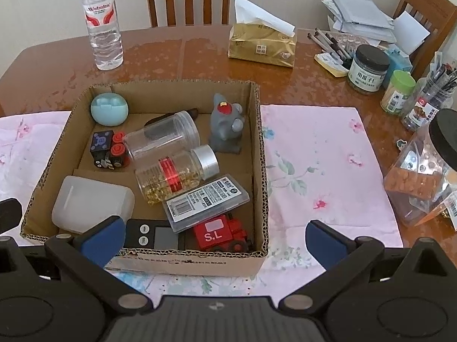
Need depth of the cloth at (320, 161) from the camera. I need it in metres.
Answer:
0.386 m
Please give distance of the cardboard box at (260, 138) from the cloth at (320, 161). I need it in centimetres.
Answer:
12.6 cm
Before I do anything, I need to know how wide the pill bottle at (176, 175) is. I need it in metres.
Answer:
0.043 m
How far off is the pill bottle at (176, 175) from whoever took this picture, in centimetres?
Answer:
29.9 cm
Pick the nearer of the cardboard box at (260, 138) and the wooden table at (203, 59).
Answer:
the cardboard box
